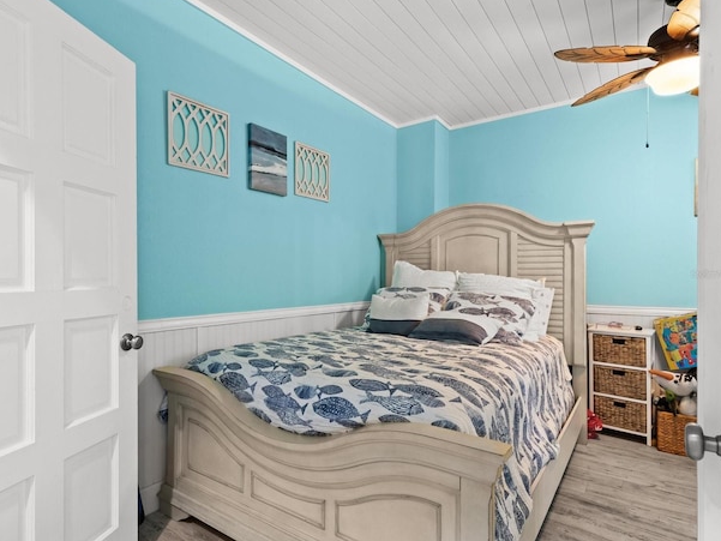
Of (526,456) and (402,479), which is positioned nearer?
(402,479)

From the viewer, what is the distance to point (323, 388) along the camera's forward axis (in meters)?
1.49

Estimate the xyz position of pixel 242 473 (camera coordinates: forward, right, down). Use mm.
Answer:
(1681, -484, 834)

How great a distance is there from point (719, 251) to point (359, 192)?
3018mm

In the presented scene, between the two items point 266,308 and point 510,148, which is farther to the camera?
point 510,148

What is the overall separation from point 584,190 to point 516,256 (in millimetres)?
827

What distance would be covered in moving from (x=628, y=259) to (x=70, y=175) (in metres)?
3.48

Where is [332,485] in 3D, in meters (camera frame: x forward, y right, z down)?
(1.42, -0.10, 0.74)

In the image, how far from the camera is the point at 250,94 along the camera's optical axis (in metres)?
2.50

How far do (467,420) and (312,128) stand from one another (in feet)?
7.77

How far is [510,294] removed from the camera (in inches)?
112

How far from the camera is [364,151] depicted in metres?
3.55

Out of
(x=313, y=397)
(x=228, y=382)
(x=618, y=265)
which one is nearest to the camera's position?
(x=313, y=397)

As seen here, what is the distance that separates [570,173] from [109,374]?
11.3ft

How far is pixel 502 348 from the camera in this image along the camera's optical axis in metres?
2.26

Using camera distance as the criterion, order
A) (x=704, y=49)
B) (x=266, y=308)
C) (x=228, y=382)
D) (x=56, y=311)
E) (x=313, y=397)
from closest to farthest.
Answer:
(x=704, y=49)
(x=56, y=311)
(x=313, y=397)
(x=228, y=382)
(x=266, y=308)

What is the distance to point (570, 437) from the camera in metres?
2.42

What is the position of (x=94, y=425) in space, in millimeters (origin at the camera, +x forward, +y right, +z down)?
(1358, -891, 518)

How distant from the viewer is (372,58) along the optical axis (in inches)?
109

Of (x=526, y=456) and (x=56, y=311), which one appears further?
(x=526, y=456)

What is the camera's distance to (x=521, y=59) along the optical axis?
9.16 feet

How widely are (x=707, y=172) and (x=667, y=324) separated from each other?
285cm

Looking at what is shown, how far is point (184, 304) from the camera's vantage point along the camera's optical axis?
6.99 feet
